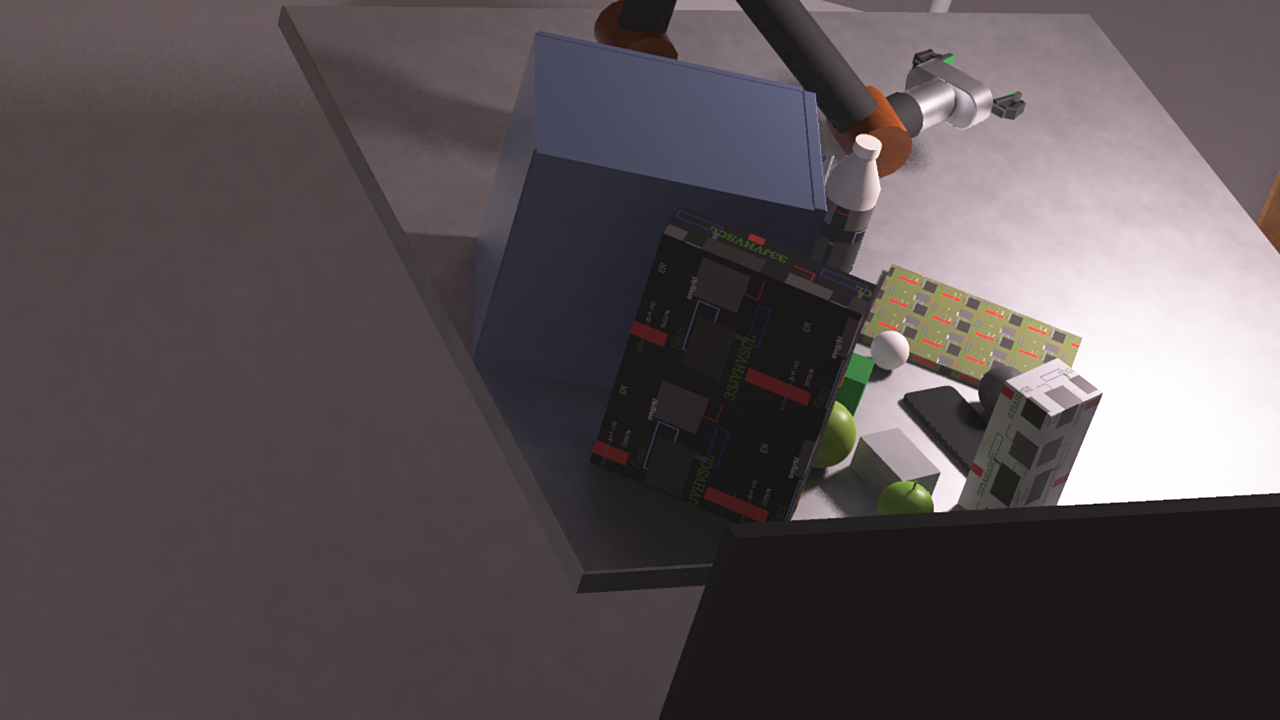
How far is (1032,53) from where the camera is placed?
15.855 ft

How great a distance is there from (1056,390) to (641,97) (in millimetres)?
532

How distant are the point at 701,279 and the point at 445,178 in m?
0.59

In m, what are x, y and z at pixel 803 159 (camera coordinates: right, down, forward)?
(0.171, -0.210, 3.954)

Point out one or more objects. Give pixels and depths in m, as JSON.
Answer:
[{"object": "box", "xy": [1031, 439], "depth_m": 3.915}]

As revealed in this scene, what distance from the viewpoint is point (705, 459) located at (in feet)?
12.65

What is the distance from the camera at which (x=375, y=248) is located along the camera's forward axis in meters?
5.42

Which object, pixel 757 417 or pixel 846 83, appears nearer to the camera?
pixel 757 417

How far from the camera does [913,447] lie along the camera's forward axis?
4004 mm

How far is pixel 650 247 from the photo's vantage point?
3.90 m

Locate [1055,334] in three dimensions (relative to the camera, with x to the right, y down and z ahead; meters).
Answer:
(0.474, -0.029, 4.305)

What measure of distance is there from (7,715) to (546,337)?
3.053ft

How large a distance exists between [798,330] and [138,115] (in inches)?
80.00

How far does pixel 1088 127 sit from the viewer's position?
471.9 centimetres

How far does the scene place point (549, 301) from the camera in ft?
12.93

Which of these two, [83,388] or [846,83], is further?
[83,388]

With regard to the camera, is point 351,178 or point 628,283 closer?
point 628,283

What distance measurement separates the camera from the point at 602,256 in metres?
3.91
